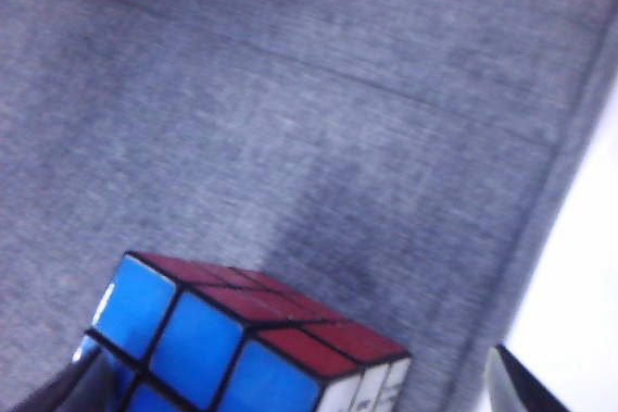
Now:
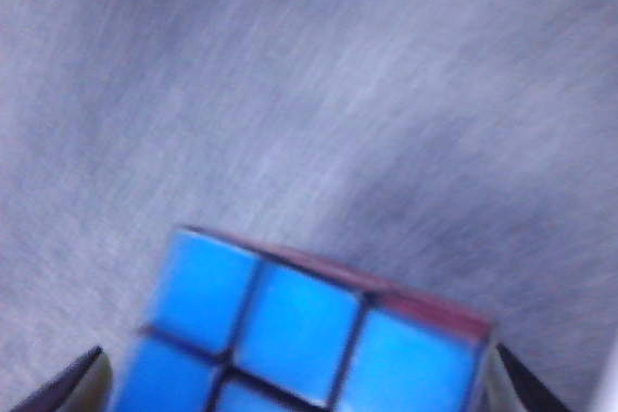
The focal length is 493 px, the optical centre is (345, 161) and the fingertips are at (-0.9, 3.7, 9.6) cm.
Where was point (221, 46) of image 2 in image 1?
[165, 84]
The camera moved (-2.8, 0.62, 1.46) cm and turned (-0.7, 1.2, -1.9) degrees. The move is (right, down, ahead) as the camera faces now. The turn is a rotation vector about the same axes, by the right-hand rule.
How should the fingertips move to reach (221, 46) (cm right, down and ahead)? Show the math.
Same point in image 1: (165, 84)
Lens distortion: small
With the camera's turn undone = (165, 84) rotated by (0.7, -1.2, 1.9) degrees = (156, 71)
Parallax in x = 156 − 221 = -65 px
Pixels from centre = 156 − 345 = -189 px
Depth = (focal length × move right − pixels from centre × move ahead) / parallax = (493 × (-2.8) − (-189) × 1.46) / (-65) = (-1380.4 − (-275.94)) / (-65) = -1104.46 / (-65) = 17.0 cm
Right of the camera = (x − centre x) × depth / focal length = (221 − 345) × 17.0 / 493 = -4.3 cm
Down from the camera = (y − centre y) × depth / focal length = (46 − 161) × 17.0 / 493 = -4.0 cm
From the fingertips = (right, down, depth) − fingertips = (-4.3, -4.0, 17.0) − (-0.9, 3.7, 9.6) = (-3.4, -7.7, 7.4) cm
Between the fingers? no
